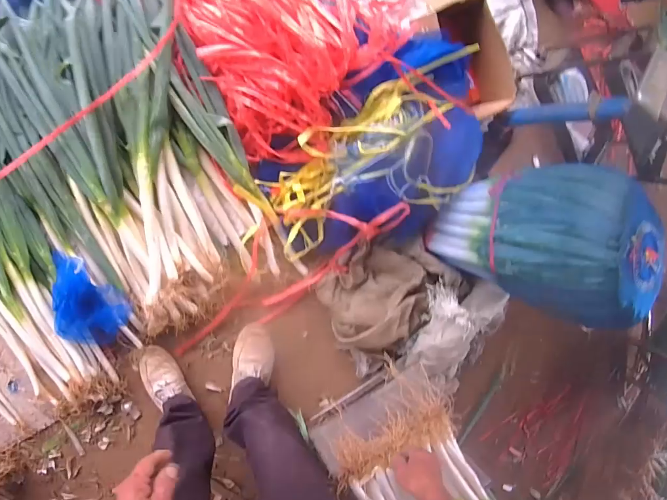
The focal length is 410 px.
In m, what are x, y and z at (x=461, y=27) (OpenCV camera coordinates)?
(0.340, -0.543, 0.863)

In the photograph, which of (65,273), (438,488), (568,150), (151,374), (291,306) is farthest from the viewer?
(568,150)

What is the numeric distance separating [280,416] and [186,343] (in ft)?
1.022

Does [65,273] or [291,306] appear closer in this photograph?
[65,273]

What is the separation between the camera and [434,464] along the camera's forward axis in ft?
1.987

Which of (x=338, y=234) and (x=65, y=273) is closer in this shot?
(x=65, y=273)

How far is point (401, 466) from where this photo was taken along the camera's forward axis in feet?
2.042

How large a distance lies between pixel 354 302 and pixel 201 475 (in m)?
0.538

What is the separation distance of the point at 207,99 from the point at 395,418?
76.9 cm

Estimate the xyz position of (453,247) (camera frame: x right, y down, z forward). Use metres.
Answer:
(0.285, -0.006, 0.933)

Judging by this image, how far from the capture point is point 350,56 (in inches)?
29.89

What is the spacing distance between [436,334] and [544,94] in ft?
2.571

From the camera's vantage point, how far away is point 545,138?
107.9cm

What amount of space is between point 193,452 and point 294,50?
2.752ft

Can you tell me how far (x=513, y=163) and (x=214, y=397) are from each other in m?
1.065

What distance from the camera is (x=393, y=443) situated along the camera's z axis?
733 millimetres

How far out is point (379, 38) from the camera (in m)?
0.801

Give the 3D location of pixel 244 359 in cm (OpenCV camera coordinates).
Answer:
(-20.5, 26.1, 91.8)

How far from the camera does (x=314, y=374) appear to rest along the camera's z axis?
1.065 m

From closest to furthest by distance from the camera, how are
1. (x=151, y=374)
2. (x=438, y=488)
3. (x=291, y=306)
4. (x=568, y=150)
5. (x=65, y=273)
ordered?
(x=438, y=488) → (x=65, y=273) → (x=151, y=374) → (x=291, y=306) → (x=568, y=150)

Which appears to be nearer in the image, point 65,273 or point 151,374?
point 65,273

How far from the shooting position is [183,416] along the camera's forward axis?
2.622ft

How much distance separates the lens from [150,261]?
778 millimetres
